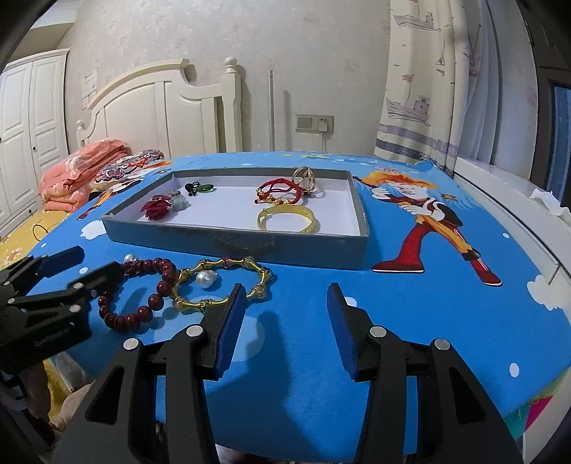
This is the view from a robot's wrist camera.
1. How far does the point at x=318, y=258 lie from the point of view of this shot, in centimetres?
17.0
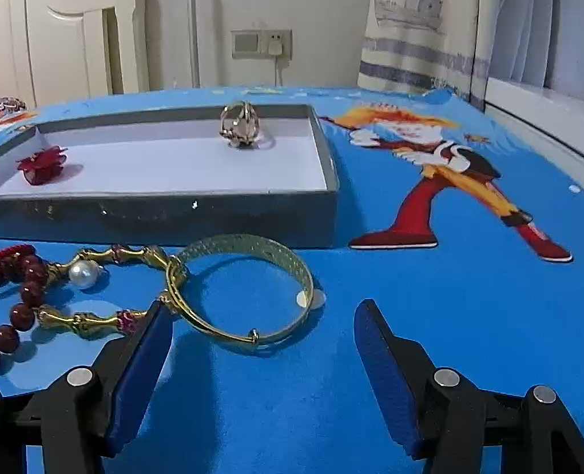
2. How far does the point at x=487, y=45 lie from the point of view of this shot, in centimetres?
40.2
